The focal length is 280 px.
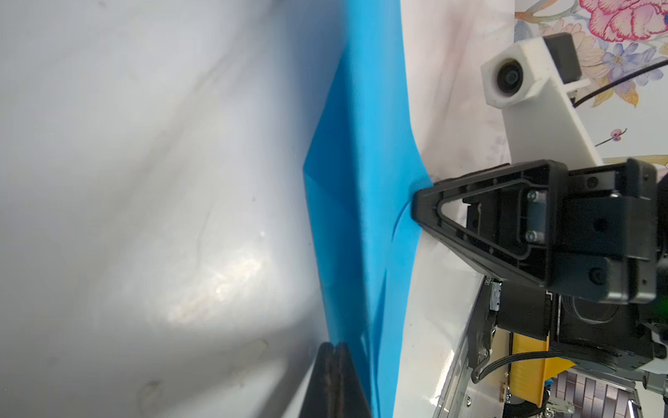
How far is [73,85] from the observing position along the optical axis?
0.043 metres

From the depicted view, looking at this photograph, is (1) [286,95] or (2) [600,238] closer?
(1) [286,95]

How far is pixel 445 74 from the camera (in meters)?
0.195

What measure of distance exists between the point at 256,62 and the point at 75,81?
0.036 metres

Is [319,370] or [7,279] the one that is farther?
[319,370]

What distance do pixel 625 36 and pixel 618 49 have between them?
0.72 inches

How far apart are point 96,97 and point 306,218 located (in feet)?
0.193

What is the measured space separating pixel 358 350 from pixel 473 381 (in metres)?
0.301

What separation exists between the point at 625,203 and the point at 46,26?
0.203m

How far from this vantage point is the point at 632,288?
0.128 metres

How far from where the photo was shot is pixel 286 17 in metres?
0.074

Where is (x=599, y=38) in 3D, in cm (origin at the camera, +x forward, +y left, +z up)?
(45.4, -44.4, 26.5)

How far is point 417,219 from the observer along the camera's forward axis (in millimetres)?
150

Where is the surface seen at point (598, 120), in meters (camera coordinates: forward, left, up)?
(0.493, -0.476, 0.148)

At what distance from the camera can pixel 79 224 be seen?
0.151 feet

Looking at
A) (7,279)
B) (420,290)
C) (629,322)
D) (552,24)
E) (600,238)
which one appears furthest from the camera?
(552,24)

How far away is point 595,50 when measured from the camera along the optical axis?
46.2 centimetres

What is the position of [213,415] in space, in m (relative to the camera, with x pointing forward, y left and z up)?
(0.071, 0.030, -0.049)

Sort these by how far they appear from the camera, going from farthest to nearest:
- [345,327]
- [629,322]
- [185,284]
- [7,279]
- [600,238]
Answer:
[629,322]
[600,238]
[345,327]
[185,284]
[7,279]

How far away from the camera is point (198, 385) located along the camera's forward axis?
0.067 meters

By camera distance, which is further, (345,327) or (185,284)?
(345,327)

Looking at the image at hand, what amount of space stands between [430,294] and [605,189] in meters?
0.114

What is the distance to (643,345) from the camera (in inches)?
10.42
